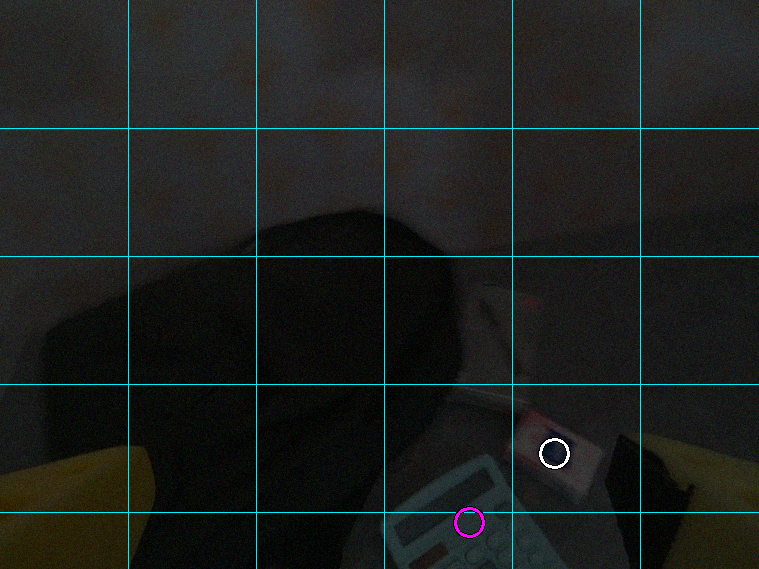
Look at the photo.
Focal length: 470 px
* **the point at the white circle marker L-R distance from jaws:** Right 6.4 inches
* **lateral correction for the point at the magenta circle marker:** Right 3.0 inches
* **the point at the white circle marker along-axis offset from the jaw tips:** 9.9 inches
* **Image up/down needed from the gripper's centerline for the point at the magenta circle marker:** Down
